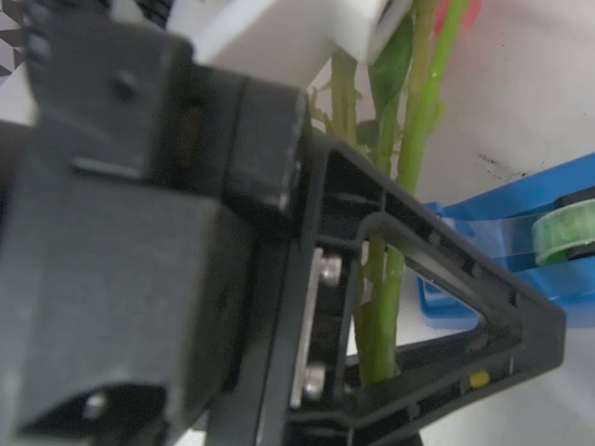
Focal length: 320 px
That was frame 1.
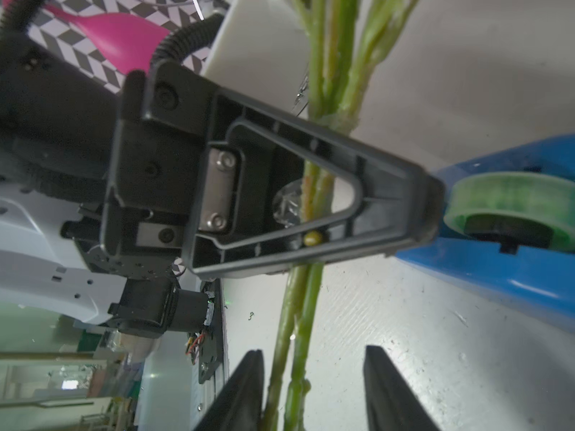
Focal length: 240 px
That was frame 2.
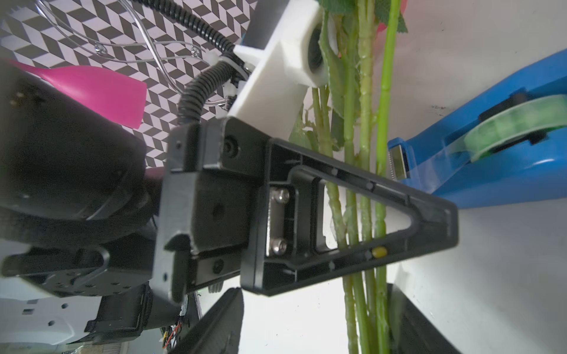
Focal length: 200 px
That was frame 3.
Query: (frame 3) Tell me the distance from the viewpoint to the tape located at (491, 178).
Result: ~104 millimeters
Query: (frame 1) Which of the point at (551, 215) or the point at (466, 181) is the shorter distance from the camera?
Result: The point at (551, 215)
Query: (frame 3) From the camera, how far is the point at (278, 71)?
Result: ~102 millimeters
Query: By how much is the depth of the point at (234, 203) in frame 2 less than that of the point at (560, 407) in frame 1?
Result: 23 millimeters
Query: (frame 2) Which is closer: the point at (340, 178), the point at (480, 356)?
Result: The point at (340, 178)
